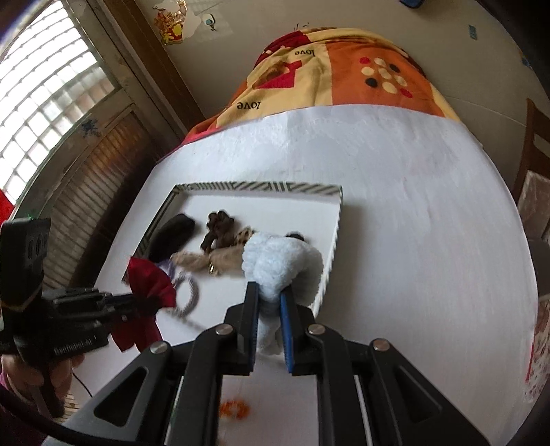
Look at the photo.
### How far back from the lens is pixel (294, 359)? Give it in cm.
6.5

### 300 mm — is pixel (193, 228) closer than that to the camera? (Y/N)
N

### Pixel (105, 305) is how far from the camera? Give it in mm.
136

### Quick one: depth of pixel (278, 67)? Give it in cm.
40.8

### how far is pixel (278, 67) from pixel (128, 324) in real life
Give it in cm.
59.2

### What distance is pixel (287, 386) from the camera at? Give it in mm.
187

